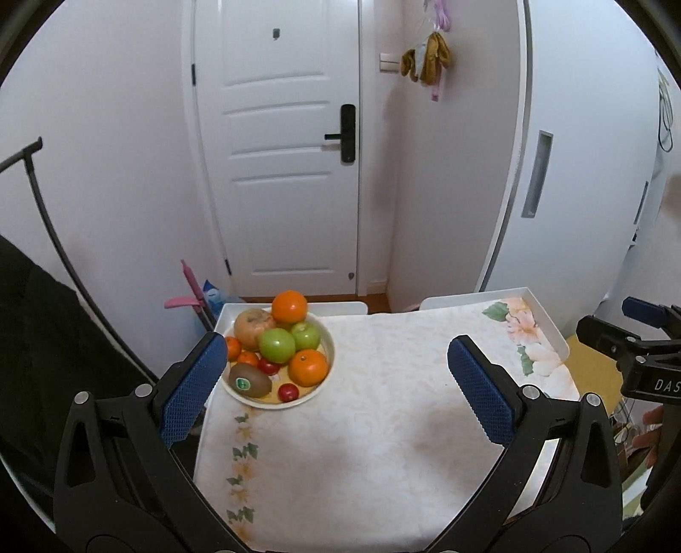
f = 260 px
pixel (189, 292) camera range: 107.2cm.
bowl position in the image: (327, 340)
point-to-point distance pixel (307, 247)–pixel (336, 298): 38.7cm.
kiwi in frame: Yes.
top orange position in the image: (289, 306)
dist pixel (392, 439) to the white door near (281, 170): 113.9cm.
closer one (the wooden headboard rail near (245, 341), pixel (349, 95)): Can't see any wooden headboard rail.
